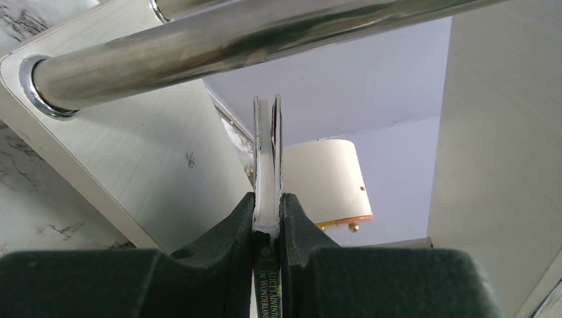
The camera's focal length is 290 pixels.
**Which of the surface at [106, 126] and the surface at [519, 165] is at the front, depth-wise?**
The surface at [106, 126]

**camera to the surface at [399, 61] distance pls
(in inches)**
21.8 inches

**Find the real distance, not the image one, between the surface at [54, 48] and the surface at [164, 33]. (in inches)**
2.7 inches

